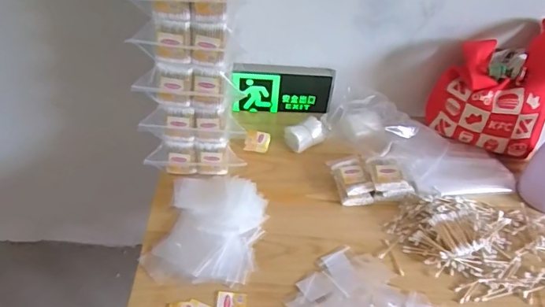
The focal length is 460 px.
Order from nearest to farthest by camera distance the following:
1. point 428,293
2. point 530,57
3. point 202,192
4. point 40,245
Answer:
point 428,293 → point 202,192 → point 530,57 → point 40,245

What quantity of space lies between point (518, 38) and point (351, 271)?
60.4 centimetres

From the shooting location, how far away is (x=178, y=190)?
2.625 feet

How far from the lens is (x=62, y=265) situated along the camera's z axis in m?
1.295

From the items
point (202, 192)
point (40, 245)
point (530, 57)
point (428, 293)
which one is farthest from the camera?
point (40, 245)

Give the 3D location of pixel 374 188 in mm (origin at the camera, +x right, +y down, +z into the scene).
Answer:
(181, 62, 819)

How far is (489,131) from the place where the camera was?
0.904 m

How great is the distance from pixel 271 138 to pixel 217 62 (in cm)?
25.9

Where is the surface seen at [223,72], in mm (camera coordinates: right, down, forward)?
(-81, -134, 756)

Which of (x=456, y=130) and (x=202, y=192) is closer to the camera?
(x=202, y=192)

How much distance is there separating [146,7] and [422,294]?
61.0 centimetres

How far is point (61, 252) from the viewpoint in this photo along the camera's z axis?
4.299ft

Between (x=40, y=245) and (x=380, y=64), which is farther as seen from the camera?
(x=40, y=245)

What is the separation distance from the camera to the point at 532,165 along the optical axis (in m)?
0.862

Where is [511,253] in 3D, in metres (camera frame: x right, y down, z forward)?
(0.398, 0.166, 0.766)

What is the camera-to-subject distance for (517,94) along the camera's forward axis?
871 millimetres

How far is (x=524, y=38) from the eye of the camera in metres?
0.934

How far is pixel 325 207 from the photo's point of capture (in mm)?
833

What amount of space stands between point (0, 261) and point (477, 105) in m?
1.288

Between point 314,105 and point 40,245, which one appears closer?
point 314,105

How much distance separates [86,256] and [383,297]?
94.4cm

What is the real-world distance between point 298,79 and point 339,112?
0.493 ft

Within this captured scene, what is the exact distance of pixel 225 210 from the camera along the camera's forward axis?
2.489 feet
